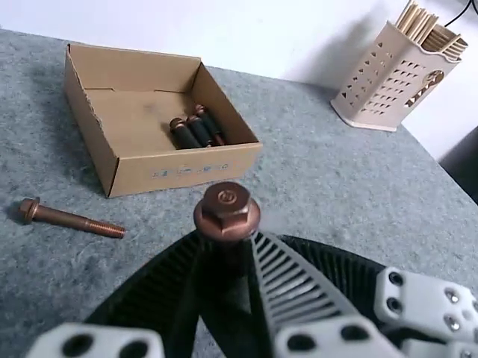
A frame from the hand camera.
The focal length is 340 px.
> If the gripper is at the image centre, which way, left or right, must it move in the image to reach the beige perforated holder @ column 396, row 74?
Right.
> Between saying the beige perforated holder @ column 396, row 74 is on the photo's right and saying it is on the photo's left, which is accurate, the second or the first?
The first.
